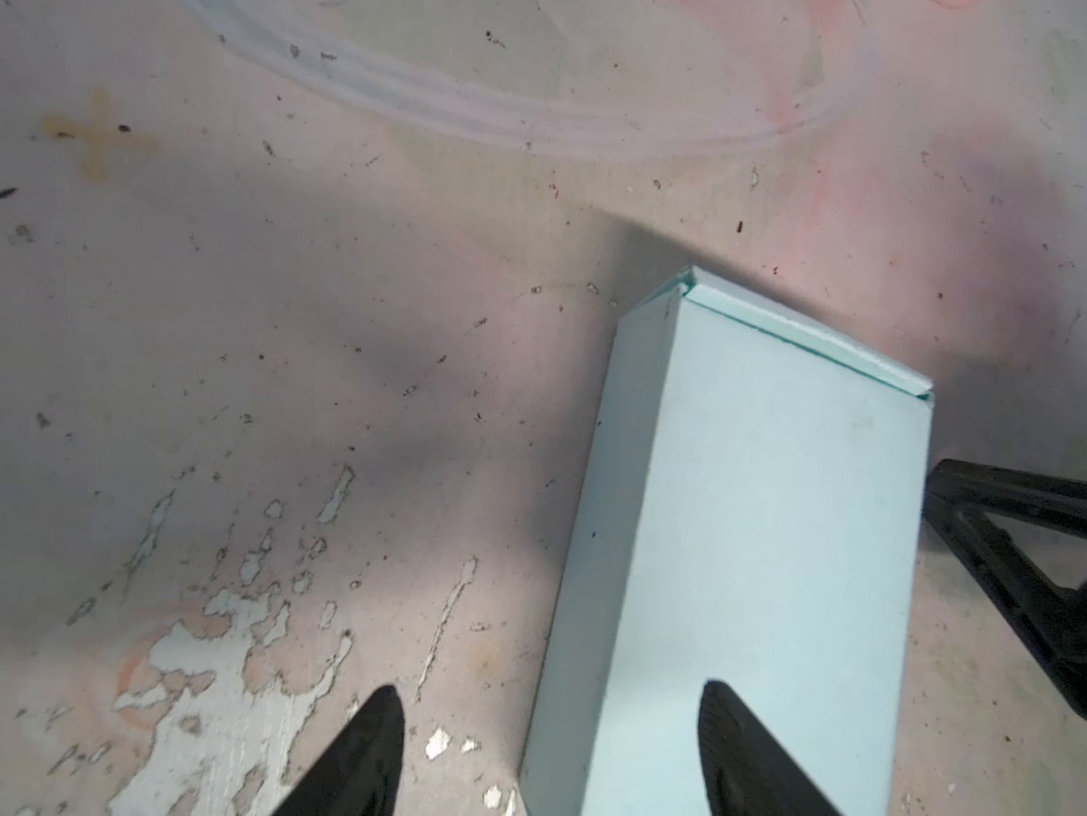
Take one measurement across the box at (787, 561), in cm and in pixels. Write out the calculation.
Real span ~ 11.2 cm
Edges: (573, 537), (911, 576)
Span in pixels = sqrt((911 - 573)**2 + (576 - 537)**2) = 340 px
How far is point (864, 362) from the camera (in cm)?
15.6
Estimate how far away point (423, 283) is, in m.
0.15
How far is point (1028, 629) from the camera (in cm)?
16.8
